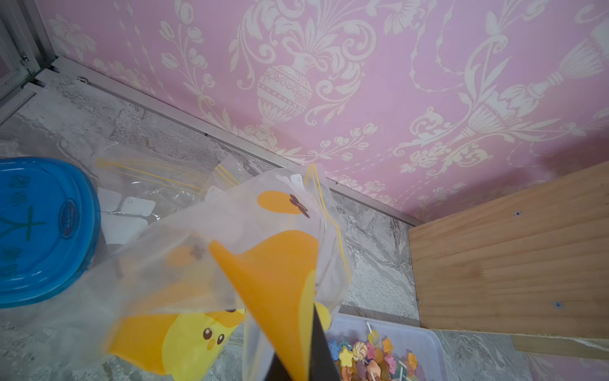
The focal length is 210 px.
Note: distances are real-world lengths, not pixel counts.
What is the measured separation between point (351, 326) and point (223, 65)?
0.420 meters

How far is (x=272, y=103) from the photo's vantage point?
1.120ft

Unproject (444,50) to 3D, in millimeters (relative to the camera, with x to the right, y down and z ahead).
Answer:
(171, -154, 256)

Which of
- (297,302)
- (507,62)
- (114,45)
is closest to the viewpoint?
(297,302)

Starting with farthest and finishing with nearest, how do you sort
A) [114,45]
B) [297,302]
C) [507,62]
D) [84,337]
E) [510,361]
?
[510,361] > [114,45] > [507,62] > [84,337] > [297,302]

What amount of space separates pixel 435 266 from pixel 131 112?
1.961 ft

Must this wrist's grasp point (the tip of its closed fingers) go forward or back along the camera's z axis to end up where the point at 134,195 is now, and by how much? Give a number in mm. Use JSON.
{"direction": "forward", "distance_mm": 128}

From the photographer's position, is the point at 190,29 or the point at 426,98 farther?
the point at 426,98

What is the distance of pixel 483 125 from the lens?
0.334 m

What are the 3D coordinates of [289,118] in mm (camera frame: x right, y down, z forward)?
(-21, -109, 363)

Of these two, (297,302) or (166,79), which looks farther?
(166,79)

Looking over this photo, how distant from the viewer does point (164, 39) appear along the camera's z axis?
279 mm

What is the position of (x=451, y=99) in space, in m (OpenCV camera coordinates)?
(0.214, -0.117, 0.305)

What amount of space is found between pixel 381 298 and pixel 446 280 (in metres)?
0.134

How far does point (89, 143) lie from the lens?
0.879 ft

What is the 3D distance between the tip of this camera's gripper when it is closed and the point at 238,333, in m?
0.226

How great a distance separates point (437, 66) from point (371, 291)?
35.4cm

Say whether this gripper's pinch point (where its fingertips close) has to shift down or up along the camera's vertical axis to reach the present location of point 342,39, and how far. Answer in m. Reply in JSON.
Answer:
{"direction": "up", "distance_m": 0.218}

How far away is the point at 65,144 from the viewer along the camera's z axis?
255mm

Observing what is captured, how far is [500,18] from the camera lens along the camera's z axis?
0.226 meters

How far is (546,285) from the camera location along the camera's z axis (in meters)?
0.303

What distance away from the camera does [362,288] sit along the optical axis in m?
0.393

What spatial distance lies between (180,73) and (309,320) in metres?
0.364

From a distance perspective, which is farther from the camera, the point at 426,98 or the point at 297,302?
the point at 426,98

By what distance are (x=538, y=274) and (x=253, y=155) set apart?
476 millimetres

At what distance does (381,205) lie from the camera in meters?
0.533

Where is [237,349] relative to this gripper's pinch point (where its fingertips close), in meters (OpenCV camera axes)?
(-0.079, 0.135, 0.166)
